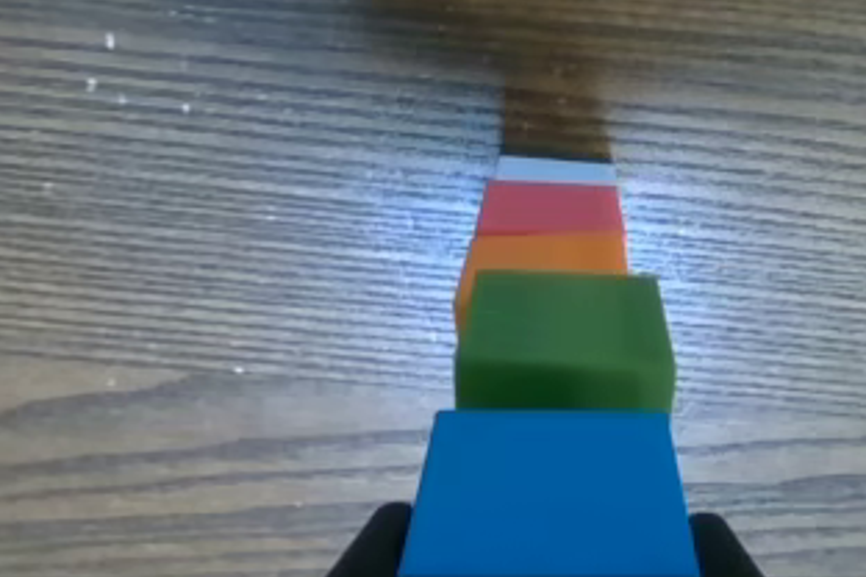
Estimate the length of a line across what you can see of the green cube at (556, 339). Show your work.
Actual span: about 2.6 cm
Endpoints: (459, 338), (670, 341)
Span in pixels = sqrt((670 - 459)^2 + (341 - 338)^2) = 211 px
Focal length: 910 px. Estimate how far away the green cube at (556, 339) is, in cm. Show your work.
Depth = focal length * actual span / span in pixels = 910 * 2.6 / 211 = 11.2 cm
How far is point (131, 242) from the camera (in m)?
0.21
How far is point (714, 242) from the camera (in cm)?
21.1
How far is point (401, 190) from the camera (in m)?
0.21
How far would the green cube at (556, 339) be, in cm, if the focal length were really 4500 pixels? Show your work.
Depth = focal length * actual span / span in pixels = 4500 * 2.6 / 211 = 55.5 cm
